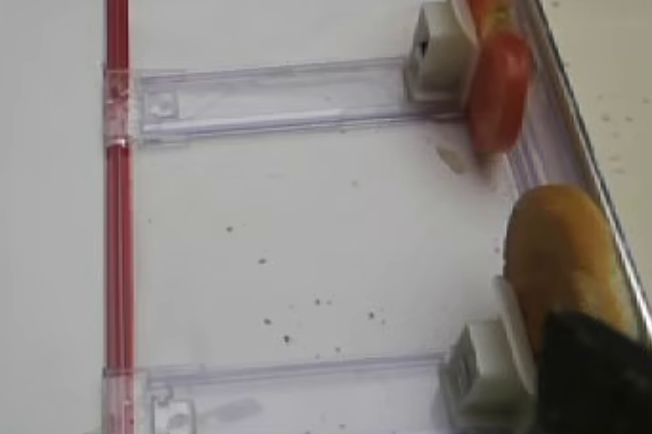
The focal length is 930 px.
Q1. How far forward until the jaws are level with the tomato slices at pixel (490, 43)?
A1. 240 millimeters

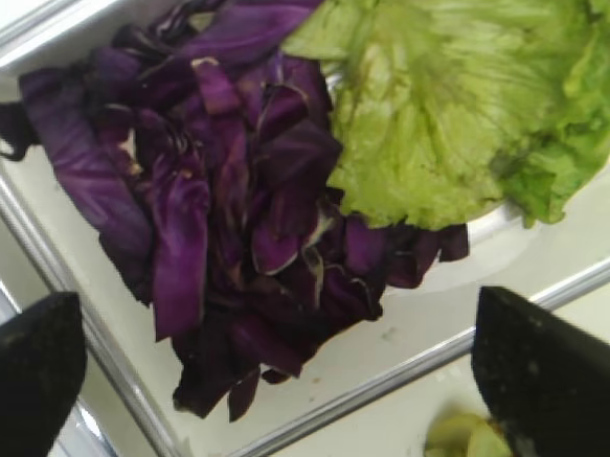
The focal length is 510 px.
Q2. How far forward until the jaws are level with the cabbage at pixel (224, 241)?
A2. 43 millimeters

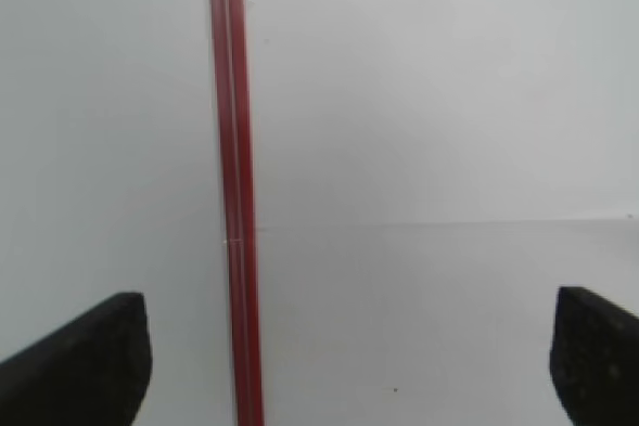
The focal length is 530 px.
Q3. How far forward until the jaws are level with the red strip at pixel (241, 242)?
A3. 87 millimeters

